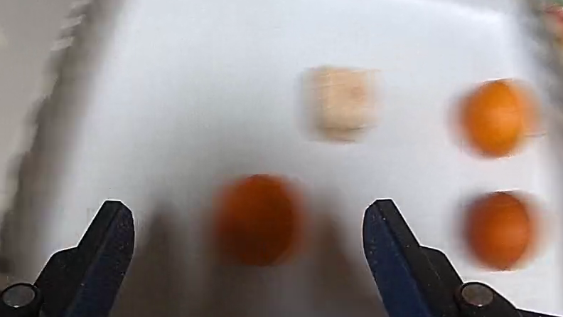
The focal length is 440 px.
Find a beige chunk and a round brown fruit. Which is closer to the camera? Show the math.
Beige chunk: pixel (341, 91), depth ≈ 15.7 cm
Round brown fruit: pixel (254, 210), depth ≈ 13.1 cm
Comparison: 13.1 < 15.7
Closer to the camera: round brown fruit
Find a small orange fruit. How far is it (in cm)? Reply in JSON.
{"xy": [500, 223], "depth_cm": 13.3}
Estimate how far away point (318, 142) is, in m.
0.17
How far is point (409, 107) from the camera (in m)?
0.19
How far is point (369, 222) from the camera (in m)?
0.11
